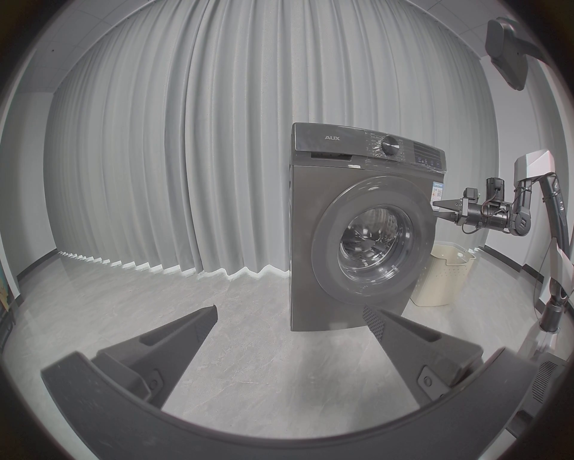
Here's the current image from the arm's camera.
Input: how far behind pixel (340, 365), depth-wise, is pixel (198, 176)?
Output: 15.5 in
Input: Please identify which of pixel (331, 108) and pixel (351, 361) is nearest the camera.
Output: pixel (351, 361)
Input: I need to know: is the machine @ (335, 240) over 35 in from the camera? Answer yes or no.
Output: no
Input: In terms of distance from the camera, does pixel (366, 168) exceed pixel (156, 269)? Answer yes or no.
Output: no
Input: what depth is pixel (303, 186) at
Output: 17.2 in
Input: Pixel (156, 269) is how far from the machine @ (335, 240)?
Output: 56.7 in
